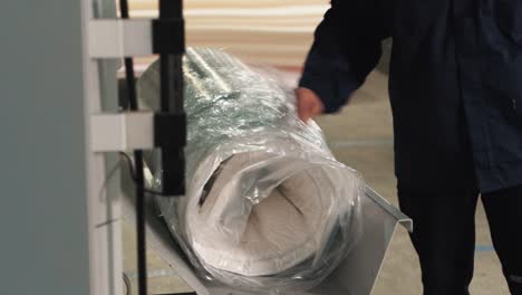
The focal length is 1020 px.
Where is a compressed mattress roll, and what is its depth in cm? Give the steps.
Location: (254, 180)
Endpoints: (190, 48), (308, 287)
Span in pixels = sqrt((308 - 190)^2 + (287 - 48)^2) = 267 px
Actual span: about 63.0 cm
Depth = focal length * actual span / span in pixels = 1020 * 63.0 / 267 = 240.7 cm
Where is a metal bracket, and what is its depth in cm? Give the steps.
Location: (119, 38)
Endpoints: (88, 38), (152, 37)
Span in pixels = sqrt((152 - 88)^2 + (38 - 37)^2) = 64 px
Actual span: about 11.0 cm
Depth = focal length * actual span / span in pixels = 1020 * 11.0 / 64 = 175.3 cm
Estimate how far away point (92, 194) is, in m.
1.784
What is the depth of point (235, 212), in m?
2.417
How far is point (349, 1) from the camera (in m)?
2.738
